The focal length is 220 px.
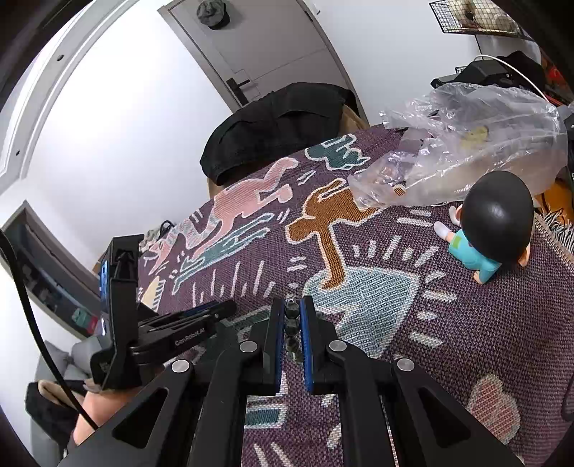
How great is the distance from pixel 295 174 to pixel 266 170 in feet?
0.209

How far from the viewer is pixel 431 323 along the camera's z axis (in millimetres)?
139

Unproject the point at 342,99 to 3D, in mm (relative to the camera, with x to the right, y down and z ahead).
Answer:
(148, -417, 511)

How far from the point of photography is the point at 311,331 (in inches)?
3.37

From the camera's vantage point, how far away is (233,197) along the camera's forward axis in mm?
451

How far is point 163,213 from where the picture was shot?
1772mm

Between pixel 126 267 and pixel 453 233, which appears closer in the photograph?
pixel 126 267

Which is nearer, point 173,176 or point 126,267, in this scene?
point 126,267

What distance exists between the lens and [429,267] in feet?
0.561

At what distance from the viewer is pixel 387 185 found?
0.205 metres

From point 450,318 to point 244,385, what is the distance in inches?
6.15

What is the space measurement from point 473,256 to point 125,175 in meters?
2.173

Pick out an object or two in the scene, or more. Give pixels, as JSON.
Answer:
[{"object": "crumpled clear plastic bag", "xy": [466, 144]}, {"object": "dark chunky chain", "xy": [293, 329]}]

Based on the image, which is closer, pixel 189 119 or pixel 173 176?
pixel 189 119

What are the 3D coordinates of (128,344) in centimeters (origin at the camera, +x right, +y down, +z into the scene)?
(-12.1, 7.3, 12.1)

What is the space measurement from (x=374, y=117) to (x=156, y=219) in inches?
79.85

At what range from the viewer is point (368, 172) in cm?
26.0

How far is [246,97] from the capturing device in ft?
4.214
